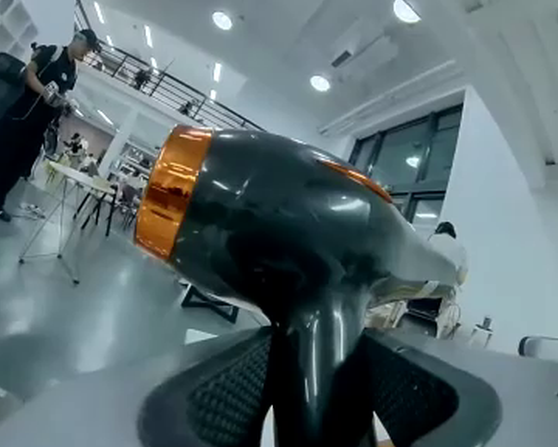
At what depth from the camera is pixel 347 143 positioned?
20.427 ft

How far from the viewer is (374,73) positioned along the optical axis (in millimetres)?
4801

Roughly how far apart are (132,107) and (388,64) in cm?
634.0

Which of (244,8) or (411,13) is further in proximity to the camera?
(244,8)

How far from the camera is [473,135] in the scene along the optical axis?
100.54 inches

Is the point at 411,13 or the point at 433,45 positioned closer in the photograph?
the point at 411,13

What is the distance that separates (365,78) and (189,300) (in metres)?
6.167

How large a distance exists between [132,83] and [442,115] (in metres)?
7.839

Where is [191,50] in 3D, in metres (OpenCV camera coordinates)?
(-2.881, -5.250, 6.076)

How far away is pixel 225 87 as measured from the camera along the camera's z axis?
703.3cm

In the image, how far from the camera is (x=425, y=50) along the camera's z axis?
347.6cm

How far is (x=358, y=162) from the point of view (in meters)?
5.943

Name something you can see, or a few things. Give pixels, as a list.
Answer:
- handle (318, 413)

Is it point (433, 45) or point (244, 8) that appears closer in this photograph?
point (433, 45)

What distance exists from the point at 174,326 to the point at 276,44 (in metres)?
6.866

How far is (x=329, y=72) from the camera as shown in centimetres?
556.5

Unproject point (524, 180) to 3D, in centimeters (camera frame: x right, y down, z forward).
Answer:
(271.6, -46.2, 171.1)

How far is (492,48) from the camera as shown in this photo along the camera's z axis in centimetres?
90.4
